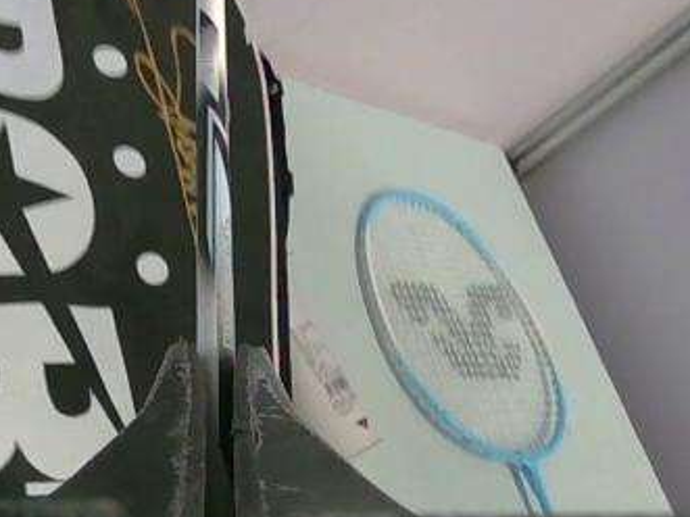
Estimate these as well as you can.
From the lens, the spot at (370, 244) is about 639 mm away.
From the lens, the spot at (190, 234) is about 424 mm away.
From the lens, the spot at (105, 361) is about 350 mm away.
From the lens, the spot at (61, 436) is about 320 mm away.
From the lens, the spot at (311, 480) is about 89 mm away.
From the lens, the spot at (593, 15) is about 783 mm away.
